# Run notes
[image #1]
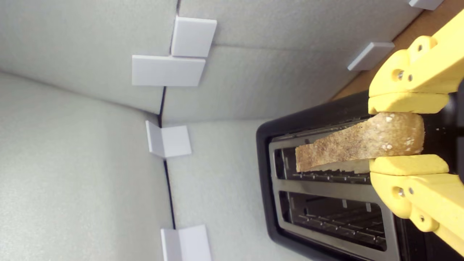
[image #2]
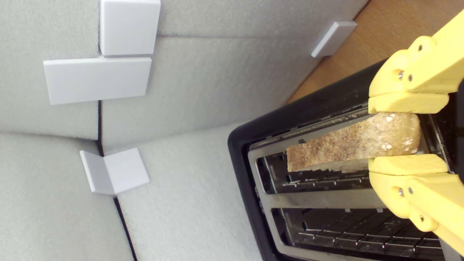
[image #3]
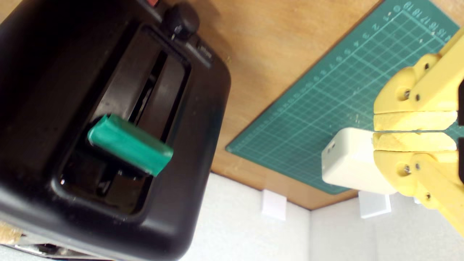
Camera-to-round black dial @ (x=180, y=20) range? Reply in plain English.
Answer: Around 28.5cm.
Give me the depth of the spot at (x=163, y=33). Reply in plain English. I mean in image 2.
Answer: I'd say 28.0cm.
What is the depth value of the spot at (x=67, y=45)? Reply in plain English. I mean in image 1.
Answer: 35.2cm.
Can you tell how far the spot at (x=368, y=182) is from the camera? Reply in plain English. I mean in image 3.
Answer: The spot at (x=368, y=182) sits about 48.1cm away.
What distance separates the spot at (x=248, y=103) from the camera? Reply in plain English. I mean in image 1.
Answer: 55.8cm, roughly.
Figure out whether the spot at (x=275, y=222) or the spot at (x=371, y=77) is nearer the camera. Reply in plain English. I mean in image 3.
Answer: Pretty sure it's the spot at (x=371, y=77).
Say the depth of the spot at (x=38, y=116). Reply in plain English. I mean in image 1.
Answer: 36.6cm or so.
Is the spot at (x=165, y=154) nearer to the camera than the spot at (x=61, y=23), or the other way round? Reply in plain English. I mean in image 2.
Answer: Closer: the spot at (x=61, y=23)
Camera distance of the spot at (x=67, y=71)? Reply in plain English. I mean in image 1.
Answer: Roughly 38.6cm from the viewpoint.
